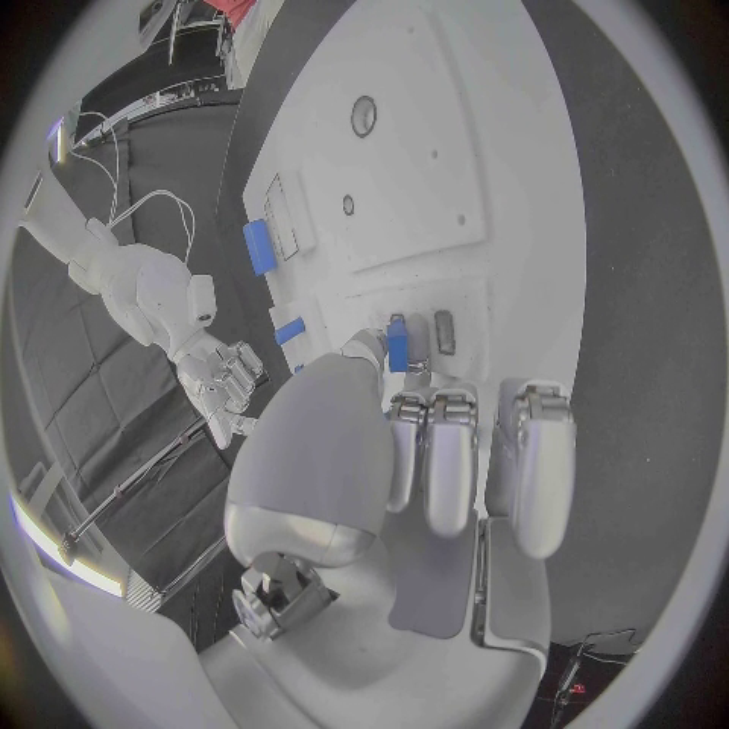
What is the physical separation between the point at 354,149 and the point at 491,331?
13.0 cm

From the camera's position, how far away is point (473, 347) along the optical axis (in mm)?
113

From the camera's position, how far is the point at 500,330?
0.336 feet

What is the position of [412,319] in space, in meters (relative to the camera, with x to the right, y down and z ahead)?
(0.029, -0.025, 0.132)

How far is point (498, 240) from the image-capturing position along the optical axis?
0.278ft

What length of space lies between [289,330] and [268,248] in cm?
10.1

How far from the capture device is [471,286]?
0.330 ft

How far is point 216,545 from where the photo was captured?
829 mm

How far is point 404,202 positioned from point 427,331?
0.216 ft

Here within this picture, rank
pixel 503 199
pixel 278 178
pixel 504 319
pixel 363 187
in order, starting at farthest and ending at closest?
pixel 278 178
pixel 363 187
pixel 504 319
pixel 503 199

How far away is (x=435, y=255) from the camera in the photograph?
0.376 feet

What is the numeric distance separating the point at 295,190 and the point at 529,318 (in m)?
0.211

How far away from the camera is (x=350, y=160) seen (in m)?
0.118

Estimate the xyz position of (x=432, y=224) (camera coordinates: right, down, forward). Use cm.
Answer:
(3.5, -6.3, 10.1)

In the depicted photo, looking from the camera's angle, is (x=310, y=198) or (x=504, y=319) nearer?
(x=504, y=319)

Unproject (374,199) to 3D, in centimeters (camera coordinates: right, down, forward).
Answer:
(0.4, -8.8, 12.0)

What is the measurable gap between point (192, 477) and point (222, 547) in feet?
1.193

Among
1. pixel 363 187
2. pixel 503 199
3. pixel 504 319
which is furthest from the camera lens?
pixel 363 187

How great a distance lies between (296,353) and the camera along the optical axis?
33.9cm

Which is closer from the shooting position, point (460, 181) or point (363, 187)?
point (460, 181)

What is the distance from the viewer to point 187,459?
29.02 inches

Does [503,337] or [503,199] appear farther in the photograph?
[503,337]

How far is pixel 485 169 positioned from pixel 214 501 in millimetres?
1339
